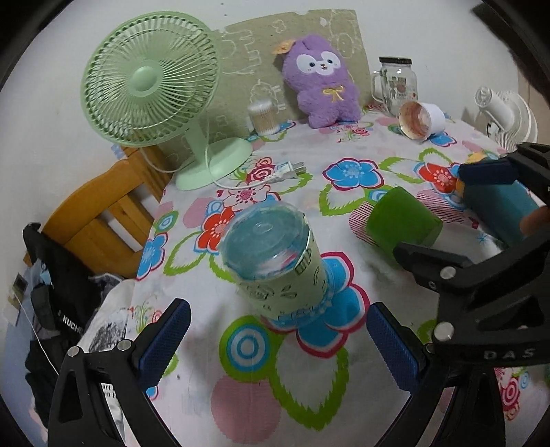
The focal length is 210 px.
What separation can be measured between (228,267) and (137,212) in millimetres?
526

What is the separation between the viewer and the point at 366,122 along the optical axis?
1.159ft

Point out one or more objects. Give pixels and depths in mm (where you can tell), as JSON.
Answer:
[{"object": "flowered tablecloth", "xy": [309, 395], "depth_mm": 114}, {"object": "green desk fan", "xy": [151, 86], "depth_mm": 180}, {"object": "purple plush toy", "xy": [323, 79], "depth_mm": 313}, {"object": "glass jar", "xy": [397, 83]}, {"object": "cotton-swab tub", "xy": [263, 117], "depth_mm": 394}, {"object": "wooden chair", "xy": [103, 220], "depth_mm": 497}]

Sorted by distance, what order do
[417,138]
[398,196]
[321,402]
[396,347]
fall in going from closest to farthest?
[396,347], [321,402], [398,196], [417,138]

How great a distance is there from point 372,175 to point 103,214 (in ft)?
2.267

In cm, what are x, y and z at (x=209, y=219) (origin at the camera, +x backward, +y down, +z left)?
(-27.5, -2.7, 9.1)

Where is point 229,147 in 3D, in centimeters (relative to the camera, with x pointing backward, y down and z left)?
(-38.4, -18.3, 9.4)

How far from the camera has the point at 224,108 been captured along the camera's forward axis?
1.322 feet

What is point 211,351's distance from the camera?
0.155 m

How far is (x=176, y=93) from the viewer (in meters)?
0.210

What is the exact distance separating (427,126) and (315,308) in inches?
12.83

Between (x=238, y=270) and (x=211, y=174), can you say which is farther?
(x=211, y=174)

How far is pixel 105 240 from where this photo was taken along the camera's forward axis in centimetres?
52.8

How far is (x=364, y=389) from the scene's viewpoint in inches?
4.18

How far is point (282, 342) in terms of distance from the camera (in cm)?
14.7

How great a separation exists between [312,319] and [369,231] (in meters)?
0.084

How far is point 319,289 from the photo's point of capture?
0.144 m

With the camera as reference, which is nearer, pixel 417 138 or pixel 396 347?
pixel 396 347
